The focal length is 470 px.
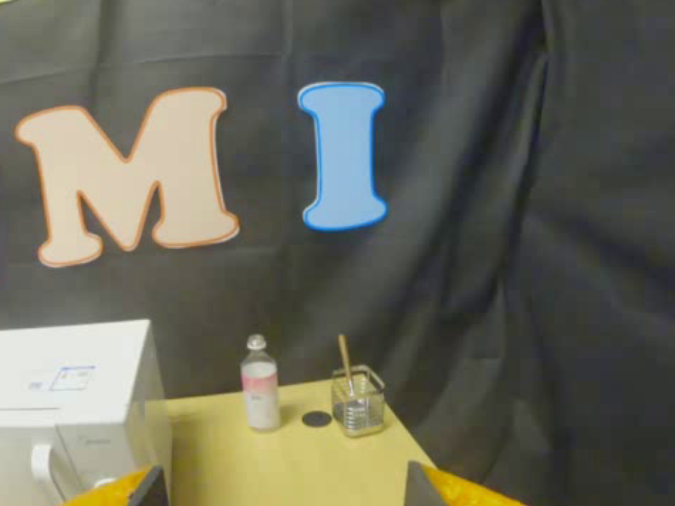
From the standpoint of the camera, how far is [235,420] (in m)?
0.77

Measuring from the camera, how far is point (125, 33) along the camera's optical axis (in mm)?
634

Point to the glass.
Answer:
(357, 400)

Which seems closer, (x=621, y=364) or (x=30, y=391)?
(x=30, y=391)

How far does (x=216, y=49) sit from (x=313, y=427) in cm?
77.4

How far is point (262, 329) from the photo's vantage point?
84.1 cm

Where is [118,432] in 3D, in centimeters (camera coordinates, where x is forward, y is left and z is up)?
(38.6, 22.1, -20.7)

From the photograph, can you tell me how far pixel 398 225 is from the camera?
0.86 metres

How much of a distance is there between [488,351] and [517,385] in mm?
123

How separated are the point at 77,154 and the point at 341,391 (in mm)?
657

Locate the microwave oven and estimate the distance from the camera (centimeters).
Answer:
[12, 429], 34.7 centimeters

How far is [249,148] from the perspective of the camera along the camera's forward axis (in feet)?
2.44

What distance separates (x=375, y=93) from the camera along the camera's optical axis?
0.77m

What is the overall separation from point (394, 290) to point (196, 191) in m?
0.43

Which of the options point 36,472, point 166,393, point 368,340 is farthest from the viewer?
point 368,340

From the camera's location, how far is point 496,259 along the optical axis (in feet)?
3.04

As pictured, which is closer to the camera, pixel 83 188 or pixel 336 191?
pixel 83 188

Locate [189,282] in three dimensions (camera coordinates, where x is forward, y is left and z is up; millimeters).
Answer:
(773, 263, -57)

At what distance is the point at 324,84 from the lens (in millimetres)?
744
